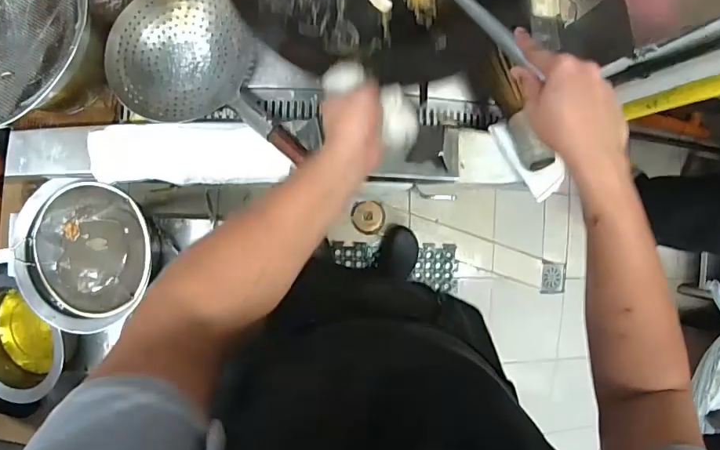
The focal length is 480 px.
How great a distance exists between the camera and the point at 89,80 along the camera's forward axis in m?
0.609

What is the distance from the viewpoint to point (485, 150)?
72.6 centimetres

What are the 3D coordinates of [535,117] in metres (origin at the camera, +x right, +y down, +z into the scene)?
(0.155, -0.095, 0.399)

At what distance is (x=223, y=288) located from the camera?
0.389 m

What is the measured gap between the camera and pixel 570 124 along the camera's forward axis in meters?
0.368

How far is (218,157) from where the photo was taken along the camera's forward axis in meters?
0.684

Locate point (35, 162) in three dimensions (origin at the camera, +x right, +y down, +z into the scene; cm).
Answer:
(-50.4, -10.6, 62.8)

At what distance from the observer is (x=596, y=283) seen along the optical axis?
40.1cm

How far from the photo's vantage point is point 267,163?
71.7 cm

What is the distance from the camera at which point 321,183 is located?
47.1cm

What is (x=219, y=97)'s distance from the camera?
2.301ft

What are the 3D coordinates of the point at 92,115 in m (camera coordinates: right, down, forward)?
(-0.434, -0.187, 0.692)
